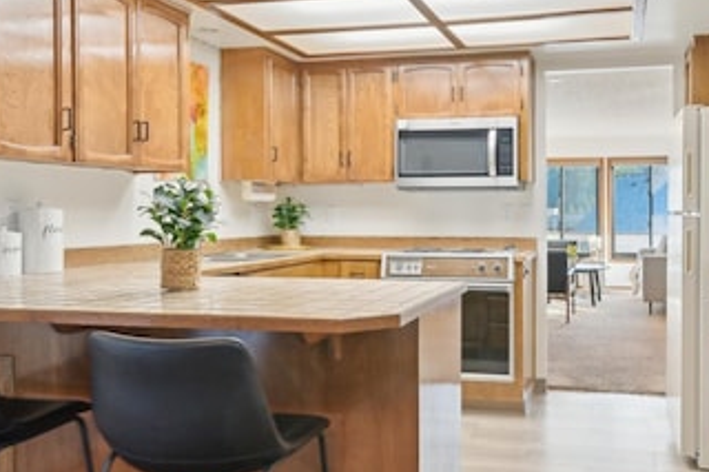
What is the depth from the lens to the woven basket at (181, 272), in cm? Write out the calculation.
Opposite edges: (181, 248), (181, 292)
Physical span across the line of sight ≈ 13.7 cm
Span in the image = 292 - 248 = 44 px
Focal length ≈ 770 px
Distance = focal length · physical span / span in the image = 770 · 13.7 / 44 = 239.8 cm
